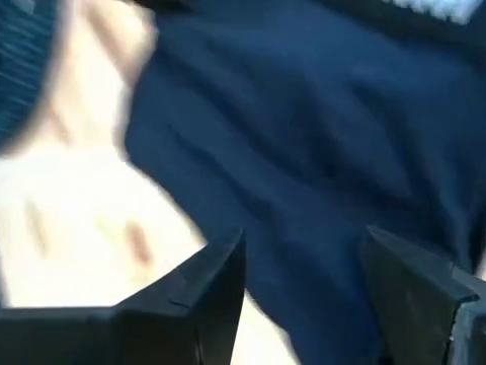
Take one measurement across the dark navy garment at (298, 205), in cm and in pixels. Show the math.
True size ≈ 14.6 cm
Edges: (263, 309), (360, 26)
Apparent size = √((360 - 263)² + (309 - 26)²) = 299 px
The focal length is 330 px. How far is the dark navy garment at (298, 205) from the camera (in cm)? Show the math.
Depth = focal length · true size / apparent size = 330 · 14.6 / 299 = 16.1 cm
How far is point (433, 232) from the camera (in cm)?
12.8
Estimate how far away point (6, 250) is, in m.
0.399
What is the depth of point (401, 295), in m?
0.078
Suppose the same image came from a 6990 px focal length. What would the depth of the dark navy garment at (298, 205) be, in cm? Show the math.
Depth = focal length · true size / apparent size = 6990 · 14.6 / 299 = 341.3 cm
